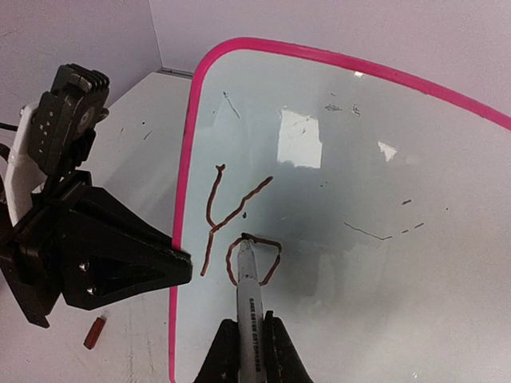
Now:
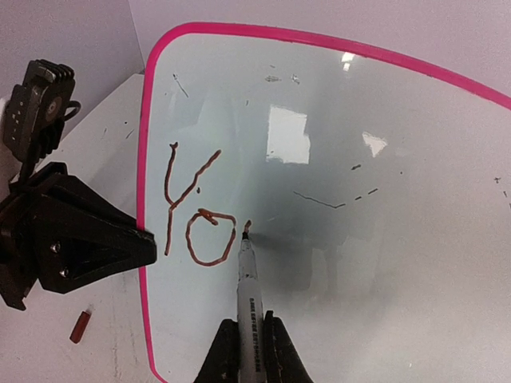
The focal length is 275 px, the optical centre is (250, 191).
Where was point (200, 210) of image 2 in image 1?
[243, 234]
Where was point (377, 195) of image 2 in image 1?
[422, 230]
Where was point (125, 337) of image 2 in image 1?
[142, 344]
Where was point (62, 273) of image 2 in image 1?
[90, 291]
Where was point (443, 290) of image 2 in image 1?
[469, 316]
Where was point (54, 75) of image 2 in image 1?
[90, 84]
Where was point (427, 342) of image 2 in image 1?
[448, 363]
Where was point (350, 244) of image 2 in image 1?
[392, 274]
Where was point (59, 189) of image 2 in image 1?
[87, 203]
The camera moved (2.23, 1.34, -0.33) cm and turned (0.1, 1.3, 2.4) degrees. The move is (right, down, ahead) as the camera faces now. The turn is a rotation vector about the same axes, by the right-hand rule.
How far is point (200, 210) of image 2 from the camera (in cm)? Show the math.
Match in image 1: (243, 234)
Lens distortion: small
Without the rotation = (243, 234) rotated by (-0.1, -1.3, -2.4) degrees = (239, 235)
Parallax in x = 239 - 200 = 39 px
Pixels from centre = 239 - 250 = -11 px
Depth = (focal length * move right - pixels from centre * move ahead) / parallax = (275 * 2.23 - (-11) * (-0.33)) / 39 = (613.25 - 3.63) / 39 = 609.62 / 39 = 15.6 cm
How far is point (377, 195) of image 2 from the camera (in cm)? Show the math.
Match in image 1: (422, 230)
Lens distortion: too large to triangulate
Estimated depth ~ 12.1 cm
